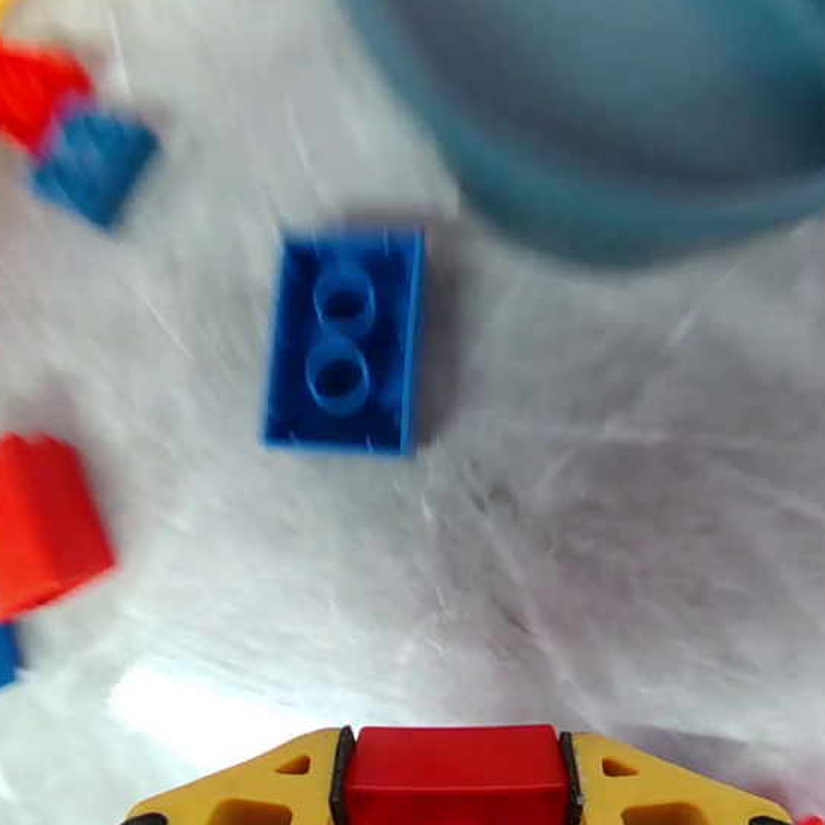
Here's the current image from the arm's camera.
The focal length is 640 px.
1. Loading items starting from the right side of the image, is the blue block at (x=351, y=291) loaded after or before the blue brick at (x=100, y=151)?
Before
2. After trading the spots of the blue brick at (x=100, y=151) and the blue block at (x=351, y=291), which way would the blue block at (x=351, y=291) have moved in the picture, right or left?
Left
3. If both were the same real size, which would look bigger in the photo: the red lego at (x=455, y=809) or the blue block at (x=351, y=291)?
The red lego
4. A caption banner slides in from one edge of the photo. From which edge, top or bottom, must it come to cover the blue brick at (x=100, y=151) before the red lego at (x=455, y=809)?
Top
